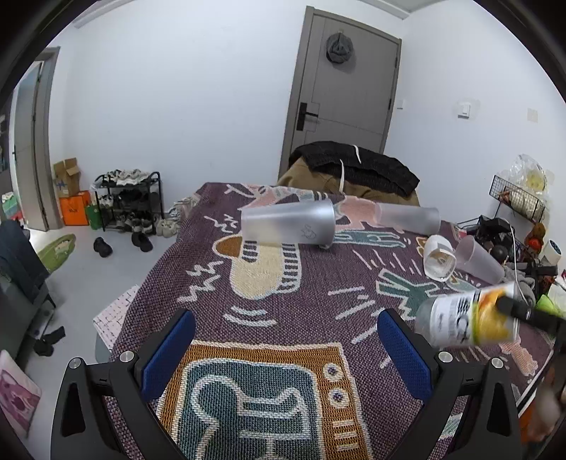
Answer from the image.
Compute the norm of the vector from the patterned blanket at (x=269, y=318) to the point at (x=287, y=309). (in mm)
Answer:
27 millimetres.
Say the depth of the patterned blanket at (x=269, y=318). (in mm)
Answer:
237 millimetres.
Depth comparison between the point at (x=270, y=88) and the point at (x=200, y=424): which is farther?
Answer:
The point at (x=270, y=88).
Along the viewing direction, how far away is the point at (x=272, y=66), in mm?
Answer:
1219 millimetres.
